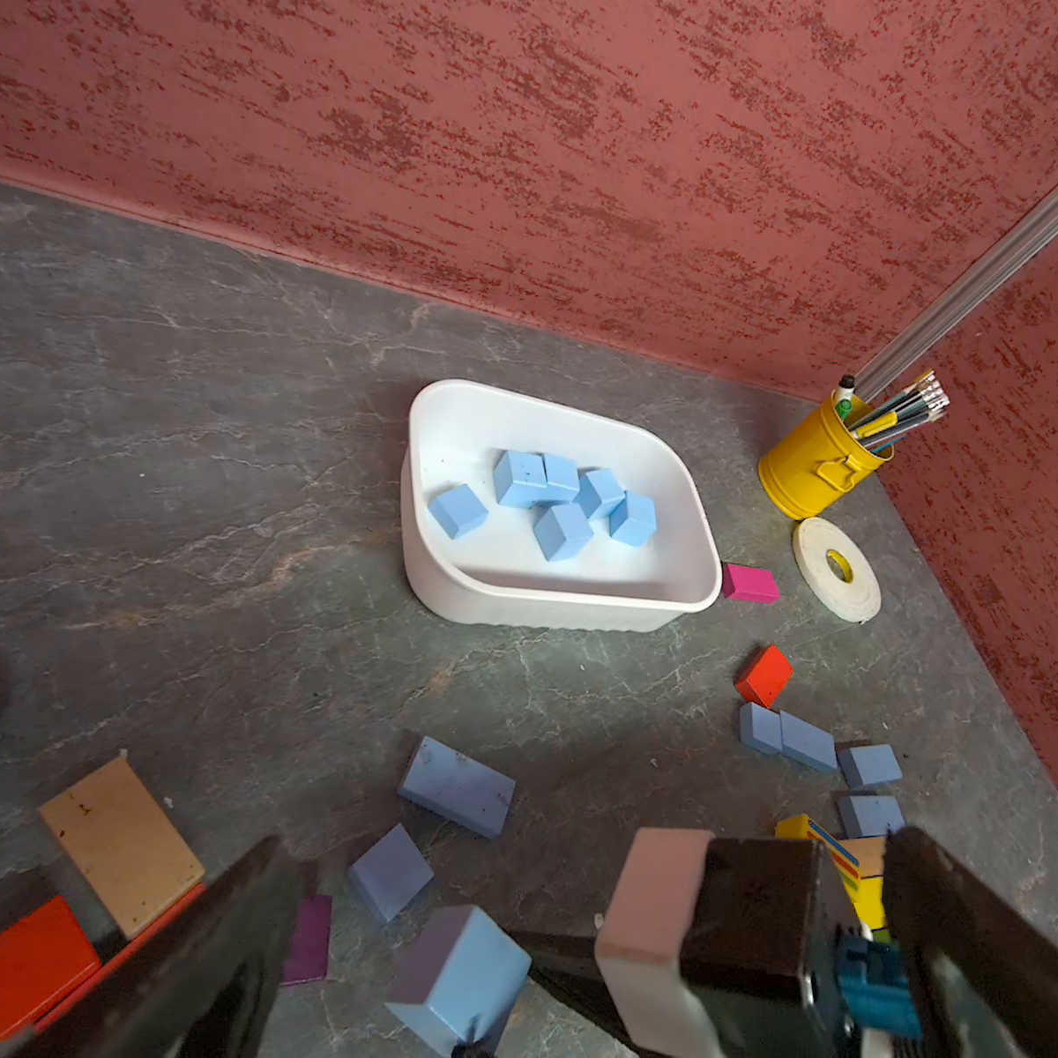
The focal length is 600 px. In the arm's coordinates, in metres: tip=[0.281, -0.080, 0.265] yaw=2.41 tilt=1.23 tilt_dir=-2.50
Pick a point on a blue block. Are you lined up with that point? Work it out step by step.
Blue block: at (448, 784)
Spot straight below the gripper: (318, 987)
Gap right in the image ≈ 0.046 m
Gap up in the image ≈ 0.088 m
Image right, in the arm's axes = (cos(yaw), sin(yaw)) = (cos(2.41), sin(2.41)) = (-0.744, 0.668)
Image up, in the arm's axes = (-sin(yaw), cos(yaw)) = (-0.668, -0.744)
Move = gap right × image right + gap up × image up = 0.046 × (-0.744, 0.668) + 0.088 × (-0.668, -0.744) = (-0.093, -0.035) m
Goal = tip + move = (0.281, -0.080) + (-0.093, -0.035) = (0.188, -0.115) m
Length of the move = √((-0.093)² + (-0.035)²) = 0.099 m
Lined up (within 0.02 m)? 0.099 ≥ 0.02, so no
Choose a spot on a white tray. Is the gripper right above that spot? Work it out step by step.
White tray: at (618, 570)
Spot straight below the gripper: (318, 987)
Gap right in the image ≈ 0.167 m
Gap up in the image ≈ 0.274 m
Image right, in the arm's axes = (cos(yaw), sin(yaw)) = (cos(2.41), sin(2.41)) = (-0.744, 0.668)
Image up, in the arm's axes = (-sin(yaw), cos(yaw)) = (-0.668, -0.744)
Move = gap right × image right + gap up × image up = 0.167 × (-0.744, 0.668) + 0.274 × (-0.668, -0.744) = (-0.307, -0.092) m
Goal = tip + move = (0.281, -0.080) + (-0.307, -0.092) = (-0.026, -0.172) m
Length of the move = √((-0.307)² + (-0.092)²) = 0.320 m
Lined up (within 0.02 m)? 0.320 ≥ 0.02, so no
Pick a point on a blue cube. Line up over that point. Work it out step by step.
Blue cube: at (518, 475)
Spot straight below the gripper: (318, 987)
Gap right in the image ≈ 0.059 m
Gap up in the image ≈ 0.298 m
Image right, in the arm's axes = (cos(yaw), sin(yaw)) = (cos(2.41), sin(2.41)) = (-0.744, 0.668)
Image up, in the arm's axes = (-sin(yaw), cos(yaw)) = (-0.668, -0.744)
Move = gap right × image right + gap up × image up = 0.059 × (-0.744, 0.668) + 0.298 × (-0.668, -0.744) = (-0.243, -0.182) m
Goal = tip + move = (0.281, -0.080) + (-0.243, -0.182) = (0.038, -0.262) m
Length of the move = √((-0.243)² + (-0.182)²) = 0.304 m
Lined up before the move (within 0.02 m)? 0.304 ≥ 0.02, so no
